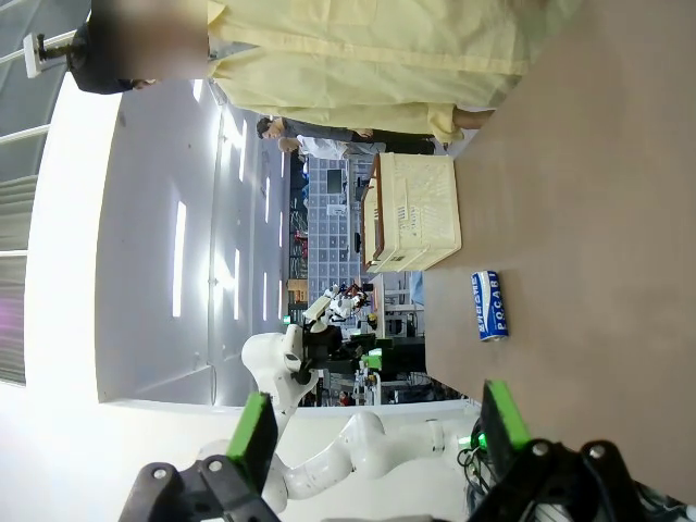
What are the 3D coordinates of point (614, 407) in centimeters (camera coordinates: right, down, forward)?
(30.5, 16.0, 37.0)

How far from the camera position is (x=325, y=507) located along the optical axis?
1.602m

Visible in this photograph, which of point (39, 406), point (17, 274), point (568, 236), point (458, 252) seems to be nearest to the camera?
point (568, 236)

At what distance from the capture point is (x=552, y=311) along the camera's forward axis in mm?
521

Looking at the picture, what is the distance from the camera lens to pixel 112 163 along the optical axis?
6.349ft

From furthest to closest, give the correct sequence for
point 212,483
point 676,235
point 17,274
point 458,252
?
1. point 17,274
2. point 458,252
3. point 676,235
4. point 212,483

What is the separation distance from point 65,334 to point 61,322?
0.234ft

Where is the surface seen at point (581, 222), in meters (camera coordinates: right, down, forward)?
(0.294, -0.061, 0.450)

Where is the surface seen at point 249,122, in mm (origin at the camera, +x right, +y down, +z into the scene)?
(-1172, -1663, 4136)

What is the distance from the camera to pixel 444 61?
56.3cm

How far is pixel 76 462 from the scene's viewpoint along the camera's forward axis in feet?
5.327

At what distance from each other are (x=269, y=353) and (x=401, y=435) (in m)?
0.461

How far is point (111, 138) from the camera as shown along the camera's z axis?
6.217 ft

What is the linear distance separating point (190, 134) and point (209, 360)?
189.0cm

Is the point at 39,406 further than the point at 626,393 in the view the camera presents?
Yes

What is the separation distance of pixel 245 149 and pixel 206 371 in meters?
2.350

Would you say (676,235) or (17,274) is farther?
(17,274)

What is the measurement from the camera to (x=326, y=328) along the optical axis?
805 millimetres

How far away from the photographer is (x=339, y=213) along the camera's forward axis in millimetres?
4940

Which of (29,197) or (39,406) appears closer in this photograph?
(39,406)

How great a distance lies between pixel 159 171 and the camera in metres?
2.465

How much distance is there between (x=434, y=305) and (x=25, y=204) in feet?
9.380

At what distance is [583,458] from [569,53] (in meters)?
0.535
